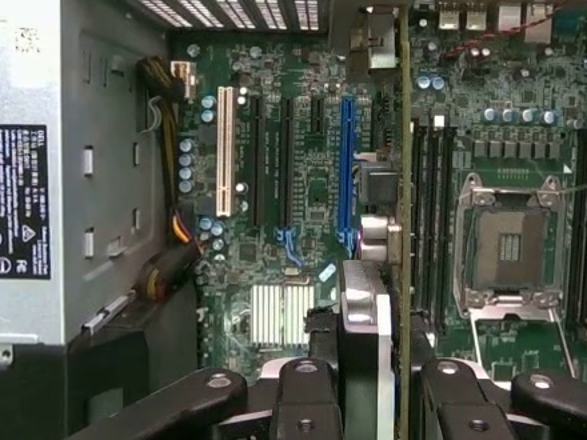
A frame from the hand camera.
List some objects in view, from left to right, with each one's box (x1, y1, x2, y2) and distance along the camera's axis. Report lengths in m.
black memory slot: [249, 96, 267, 228]; 0.354 m
black memory slot: [277, 97, 295, 228]; 0.358 m
black memory slot: [310, 95, 324, 136]; 0.357 m
blue expansion slot: [336, 96, 356, 253]; 0.359 m
black memory slot: [411, 121, 427, 307]; 0.354 m
black memory slot: [420, 127, 440, 312]; 0.367 m
black memory slot: [434, 127, 455, 331]; 0.367 m
metal CPU socket: [472, 209, 547, 289]; 0.367 m

